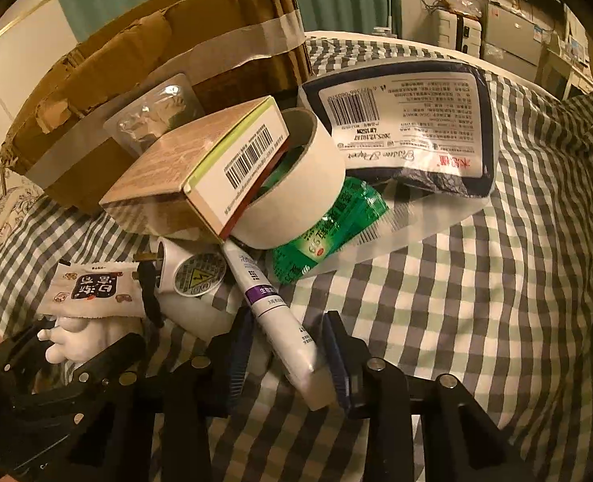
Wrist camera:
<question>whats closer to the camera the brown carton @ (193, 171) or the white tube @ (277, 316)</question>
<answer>Weighing the brown carton @ (193, 171) against the white tube @ (277, 316) for camera distance, the nearer is the brown carton.</answer>
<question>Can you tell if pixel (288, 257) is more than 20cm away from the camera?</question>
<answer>no</answer>
